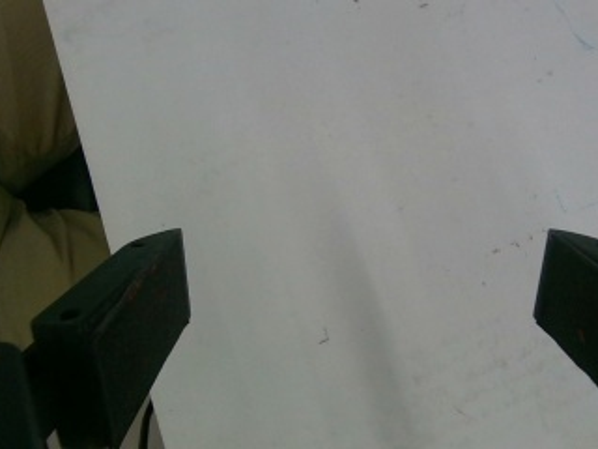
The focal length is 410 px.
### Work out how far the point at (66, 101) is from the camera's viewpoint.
45.6cm

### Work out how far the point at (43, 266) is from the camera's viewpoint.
37.9cm

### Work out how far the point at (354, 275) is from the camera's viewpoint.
22.7cm

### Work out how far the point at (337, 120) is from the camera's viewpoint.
24.1cm

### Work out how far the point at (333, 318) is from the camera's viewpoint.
22.4cm

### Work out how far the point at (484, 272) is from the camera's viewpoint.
21.9cm

